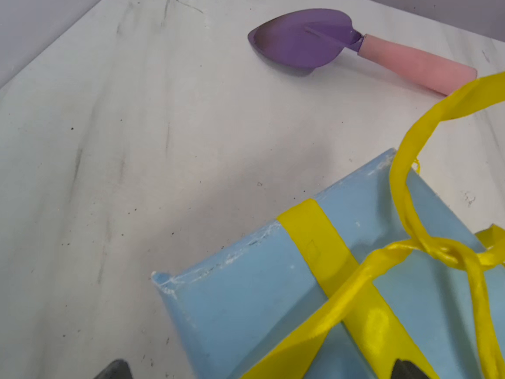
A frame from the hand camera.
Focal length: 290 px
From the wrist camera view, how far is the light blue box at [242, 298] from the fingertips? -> ~0.030 m
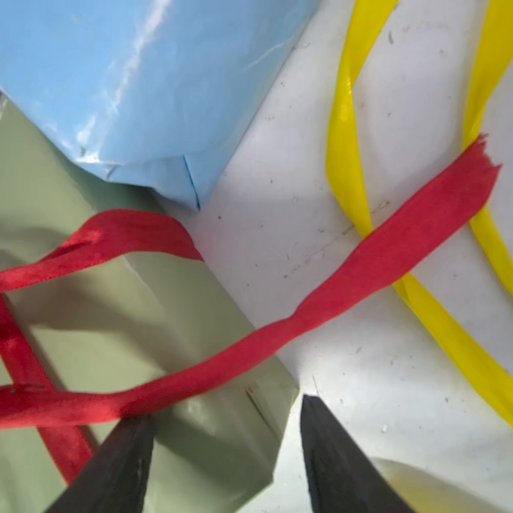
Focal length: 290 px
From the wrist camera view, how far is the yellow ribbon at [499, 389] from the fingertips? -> ~0.105 m
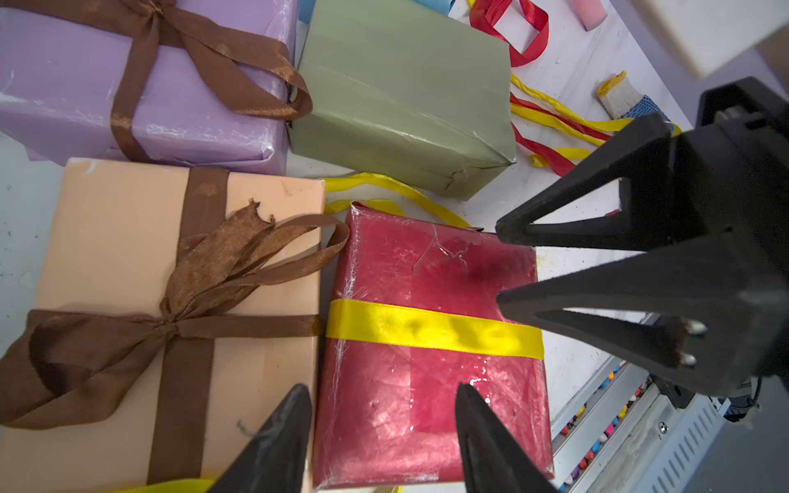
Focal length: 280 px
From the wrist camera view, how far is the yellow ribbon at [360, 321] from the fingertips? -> ~0.057 m
